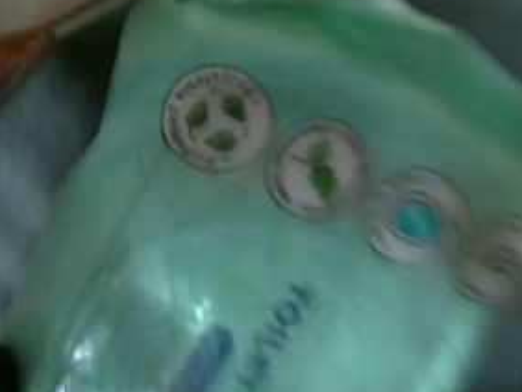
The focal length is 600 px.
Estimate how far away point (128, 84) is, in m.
0.082
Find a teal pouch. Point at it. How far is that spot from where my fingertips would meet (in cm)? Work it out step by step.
Where the fingertips would meet: pixel (259, 369), depth ≈ 9.5 cm
Teal pouch: pixel (330, 189), depth ≈ 8.0 cm
Forward = object depth − fingertip depth = 8.0 − 9.5 = -1.5 cm
Right of the fingertips ≈ 1.0 cm
Down from the fingertips ≈ -2.9 cm
Straight-line distance = √(forward² + right² + down²) = √((-1.5)² + 1.0² + (-2.9)²) = 3.4 cm
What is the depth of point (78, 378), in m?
0.081
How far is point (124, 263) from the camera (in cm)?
7.9
